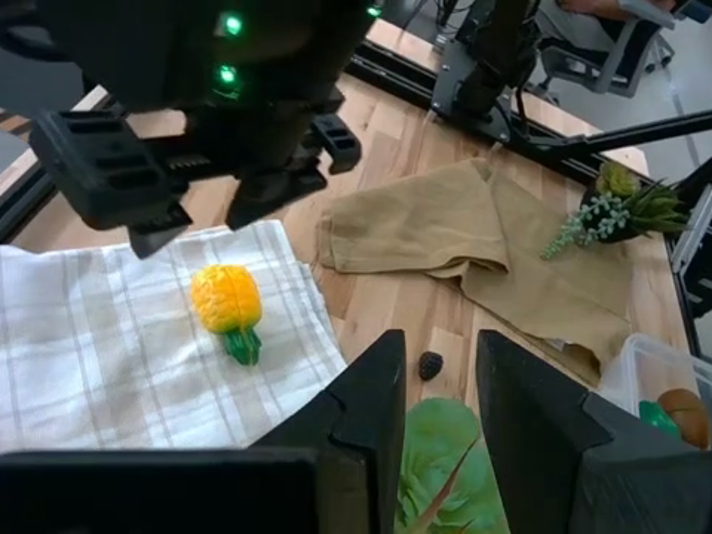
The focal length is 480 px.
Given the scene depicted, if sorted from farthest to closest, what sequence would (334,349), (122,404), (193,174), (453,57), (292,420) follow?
(453,57)
(334,349)
(122,404)
(193,174)
(292,420)

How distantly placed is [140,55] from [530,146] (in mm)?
645

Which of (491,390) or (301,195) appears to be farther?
(301,195)

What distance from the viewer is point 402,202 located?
1.844 feet

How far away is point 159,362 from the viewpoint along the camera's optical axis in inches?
14.34

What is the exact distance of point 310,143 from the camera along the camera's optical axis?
0.270m

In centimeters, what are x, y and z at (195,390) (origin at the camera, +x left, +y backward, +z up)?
(11.6, -36.2, -9.0)

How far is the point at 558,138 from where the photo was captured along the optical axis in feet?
2.326

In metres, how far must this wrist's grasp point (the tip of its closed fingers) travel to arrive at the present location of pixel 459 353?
0.386

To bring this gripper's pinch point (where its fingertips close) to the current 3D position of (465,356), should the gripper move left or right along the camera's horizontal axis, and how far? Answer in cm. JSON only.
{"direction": "right", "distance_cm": 9.0}

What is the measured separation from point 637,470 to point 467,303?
0.484m

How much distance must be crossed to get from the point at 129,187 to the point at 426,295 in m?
0.350

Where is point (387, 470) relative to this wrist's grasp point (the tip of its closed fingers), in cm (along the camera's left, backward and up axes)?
(1.7, 4.0, -0.9)

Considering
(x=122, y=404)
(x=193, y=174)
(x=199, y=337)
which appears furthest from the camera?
(x=199, y=337)

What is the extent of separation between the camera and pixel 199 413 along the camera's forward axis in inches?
13.94

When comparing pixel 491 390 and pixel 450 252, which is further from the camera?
pixel 450 252

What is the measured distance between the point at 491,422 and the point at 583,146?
2.326 ft

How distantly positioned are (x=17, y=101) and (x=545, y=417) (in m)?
1.945

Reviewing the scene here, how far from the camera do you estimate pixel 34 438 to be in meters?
0.320

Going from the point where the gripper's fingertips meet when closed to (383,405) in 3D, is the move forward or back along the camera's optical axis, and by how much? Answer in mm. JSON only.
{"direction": "back", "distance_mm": 38}

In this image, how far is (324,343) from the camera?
0.414 metres

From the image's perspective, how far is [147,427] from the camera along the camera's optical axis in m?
0.338

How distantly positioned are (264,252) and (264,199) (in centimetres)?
21.3

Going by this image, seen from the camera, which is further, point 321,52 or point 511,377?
point 321,52

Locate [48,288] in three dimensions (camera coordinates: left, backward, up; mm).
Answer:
(223, -372, -16)

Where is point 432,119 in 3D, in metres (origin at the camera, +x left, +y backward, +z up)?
(-0.112, -0.688, 0.213)

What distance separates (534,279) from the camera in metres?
0.568
